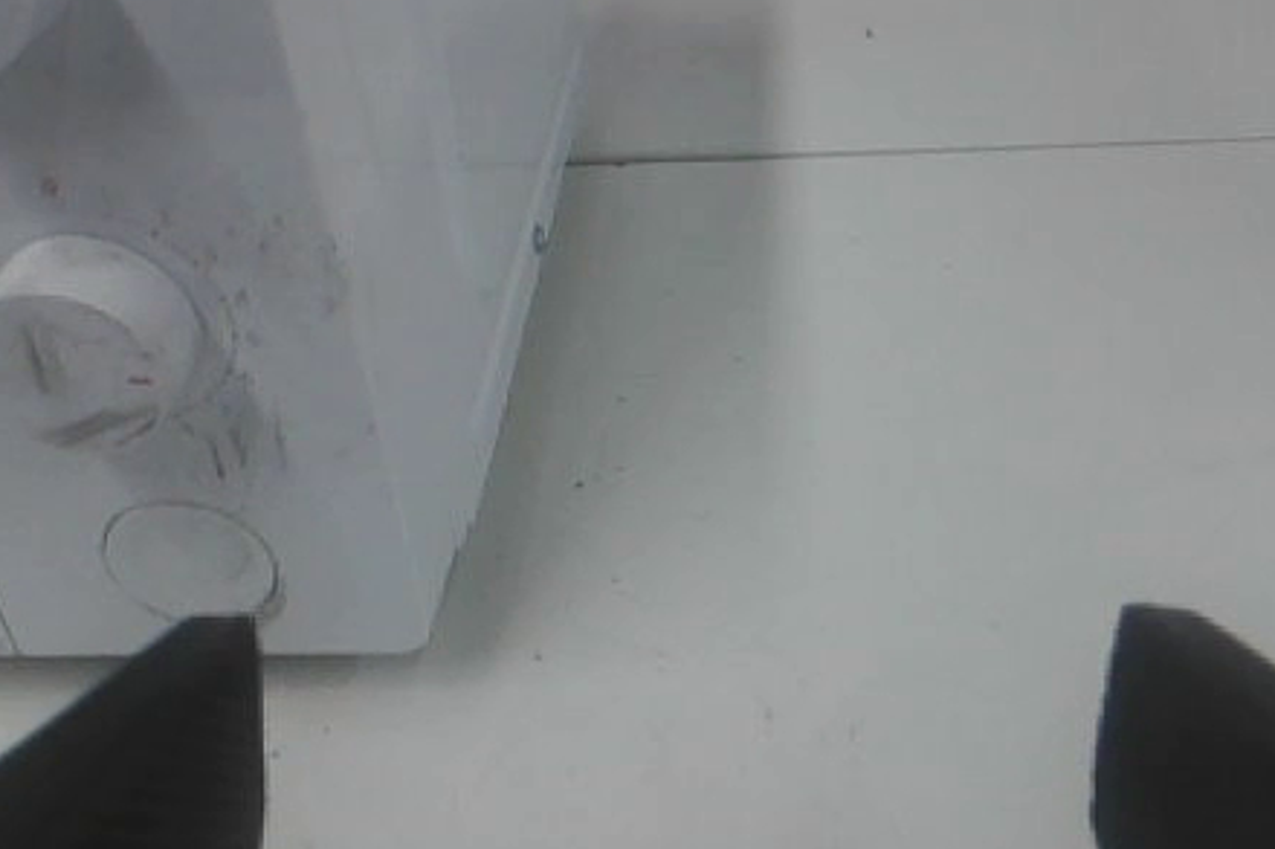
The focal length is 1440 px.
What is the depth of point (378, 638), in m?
0.315
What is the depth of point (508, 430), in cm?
40.7
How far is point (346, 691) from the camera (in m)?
0.332
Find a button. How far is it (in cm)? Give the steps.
Position in the image: (186, 560)
Opposite edges: (102, 559), (273, 559)
Size in the image = 273 − 102 = 171 px
Physical size ≈ 3.6 cm
Distance from the camera = focal length × physical size ÷ size in the image = 1440 × 3.6 ÷ 171 = 30.3 cm
